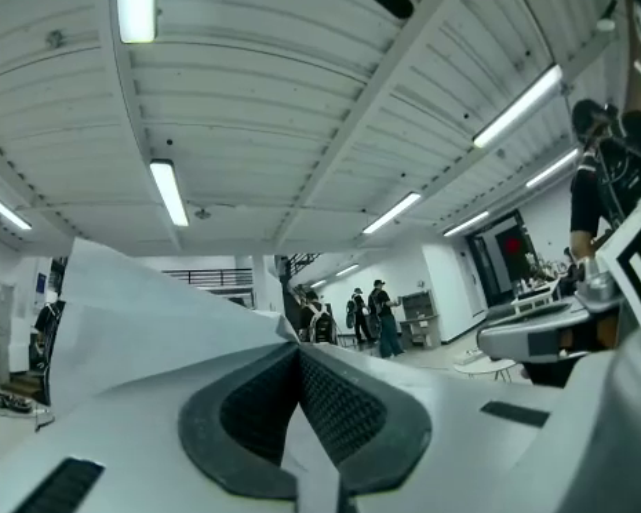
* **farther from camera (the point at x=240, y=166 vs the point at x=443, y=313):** the point at x=443, y=313
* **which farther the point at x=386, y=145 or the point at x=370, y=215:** the point at x=370, y=215
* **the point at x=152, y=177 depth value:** 5.2 ft
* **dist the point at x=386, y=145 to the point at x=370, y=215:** 5.8 ft
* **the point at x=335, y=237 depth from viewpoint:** 15.4 ft
